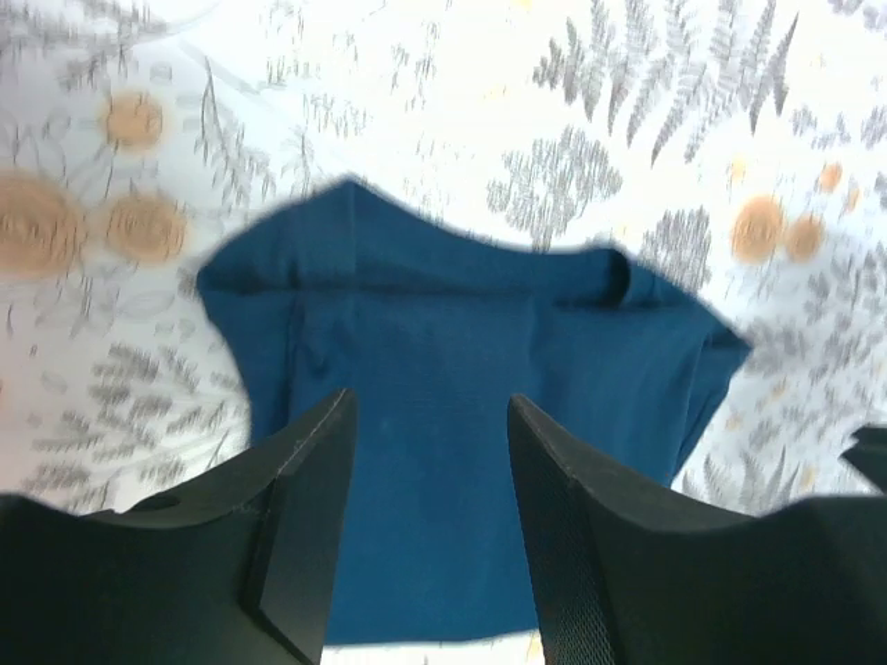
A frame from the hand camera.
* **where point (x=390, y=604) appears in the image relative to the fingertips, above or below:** below
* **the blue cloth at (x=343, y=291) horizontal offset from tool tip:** 4 cm to the left
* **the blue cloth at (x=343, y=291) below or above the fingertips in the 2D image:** above
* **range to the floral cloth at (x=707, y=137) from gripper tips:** 23 cm
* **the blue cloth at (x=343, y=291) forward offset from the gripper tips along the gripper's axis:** 8 cm
